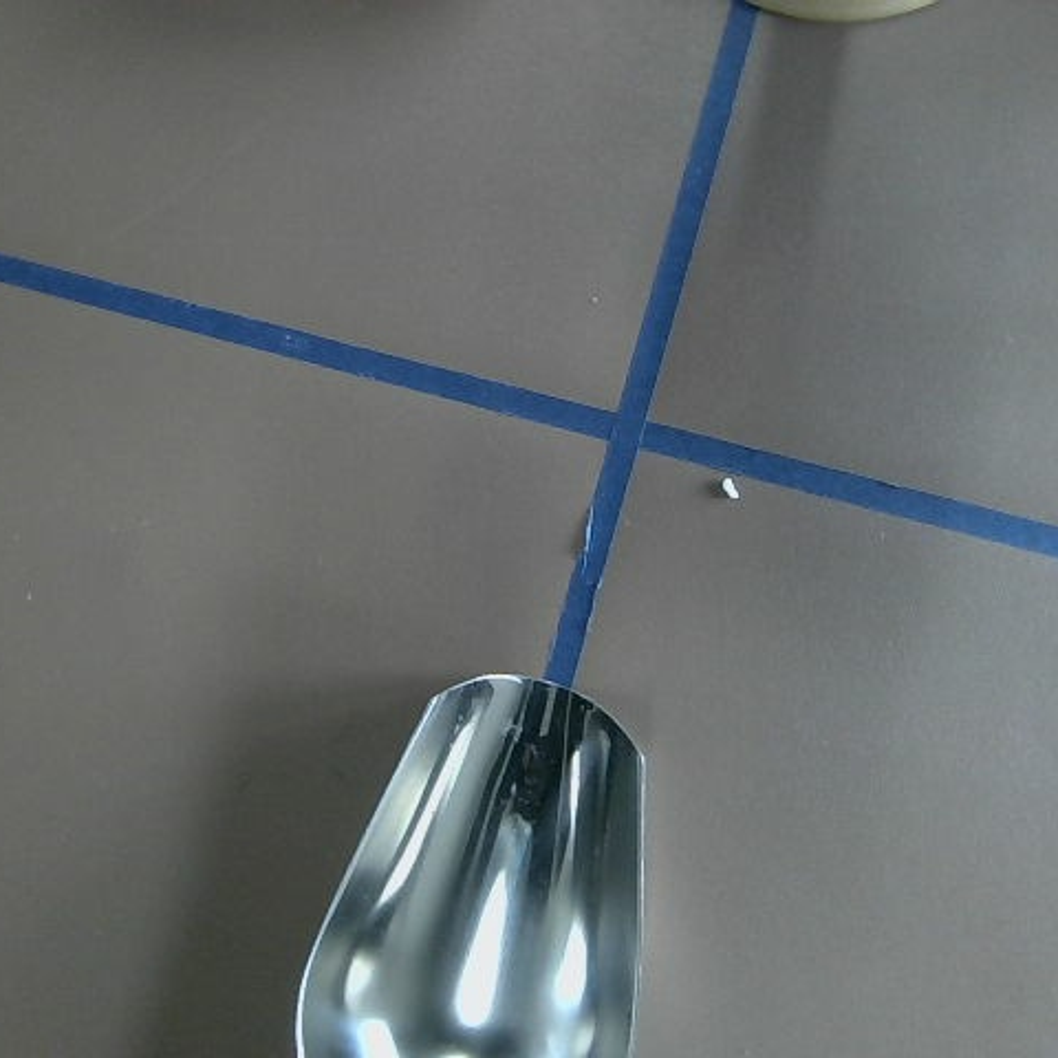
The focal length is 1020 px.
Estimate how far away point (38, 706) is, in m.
0.351
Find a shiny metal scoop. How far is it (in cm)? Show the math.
Position in the image: (481, 931)
Edge pixels: (349, 867), (640, 867)
Size in pixels = 640 - 349 = 291 px
Physical size ~ 9.1 cm
Distance = focal length * physical size / size in pixels = 1020 * 9.1 / 291 = 31.9 cm
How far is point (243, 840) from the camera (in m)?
0.343
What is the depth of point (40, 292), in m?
0.366
